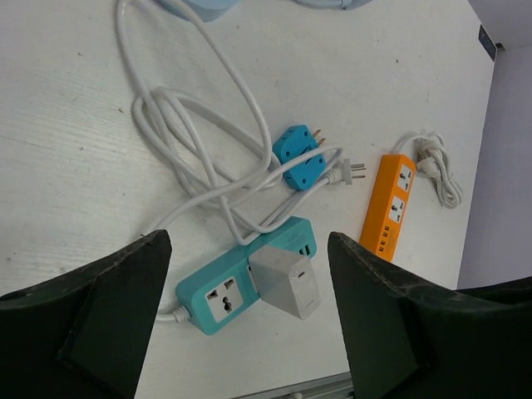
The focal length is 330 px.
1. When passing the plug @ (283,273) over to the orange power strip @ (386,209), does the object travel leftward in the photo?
No
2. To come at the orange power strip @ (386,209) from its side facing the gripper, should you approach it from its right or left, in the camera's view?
Left
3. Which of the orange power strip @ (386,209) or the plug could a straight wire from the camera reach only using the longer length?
The orange power strip
